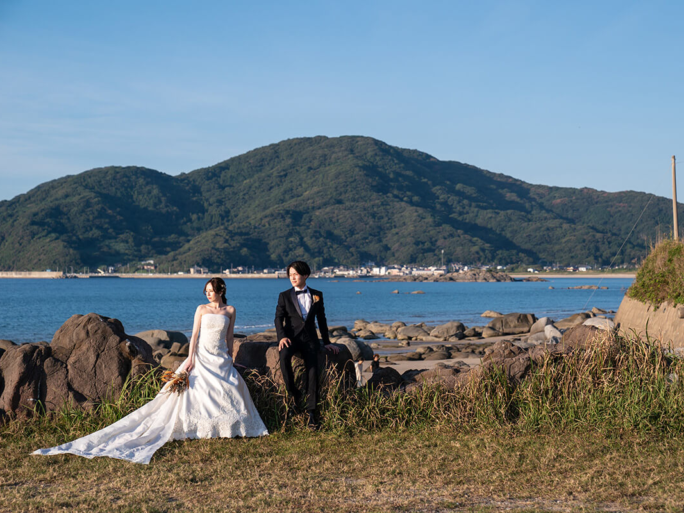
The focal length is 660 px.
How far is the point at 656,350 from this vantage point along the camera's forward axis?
915 centimetres

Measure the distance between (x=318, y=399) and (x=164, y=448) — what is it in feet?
6.64

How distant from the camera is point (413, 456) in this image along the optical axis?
7.14 metres

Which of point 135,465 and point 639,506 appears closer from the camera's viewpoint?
point 639,506

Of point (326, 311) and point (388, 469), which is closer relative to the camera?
point (388, 469)

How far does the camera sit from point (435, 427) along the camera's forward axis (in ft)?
27.2

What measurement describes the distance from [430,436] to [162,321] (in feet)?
157

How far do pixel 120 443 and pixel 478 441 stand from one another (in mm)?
4086

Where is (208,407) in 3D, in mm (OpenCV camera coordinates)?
(-1584, 1796, 7828)

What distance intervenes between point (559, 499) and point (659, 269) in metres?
14.8

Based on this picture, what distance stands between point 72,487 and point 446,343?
27.9 metres

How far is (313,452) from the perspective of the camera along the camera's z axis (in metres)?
7.42

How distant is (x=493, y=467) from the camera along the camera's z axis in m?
6.66

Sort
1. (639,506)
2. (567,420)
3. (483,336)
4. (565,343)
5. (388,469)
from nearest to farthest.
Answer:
(639,506), (388,469), (567,420), (565,343), (483,336)

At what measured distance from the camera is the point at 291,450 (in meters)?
7.47

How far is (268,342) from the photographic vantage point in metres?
9.47

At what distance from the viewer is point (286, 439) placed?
26.0 ft

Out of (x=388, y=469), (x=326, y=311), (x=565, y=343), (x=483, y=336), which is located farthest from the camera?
(x=326, y=311)

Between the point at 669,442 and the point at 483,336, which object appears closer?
the point at 669,442

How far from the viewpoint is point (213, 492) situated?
6002 millimetres

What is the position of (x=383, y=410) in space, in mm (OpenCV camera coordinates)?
(550, 2065, 8763)

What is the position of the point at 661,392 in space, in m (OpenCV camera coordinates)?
(4.06, 1.73, 8.25)

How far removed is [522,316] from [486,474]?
112 ft
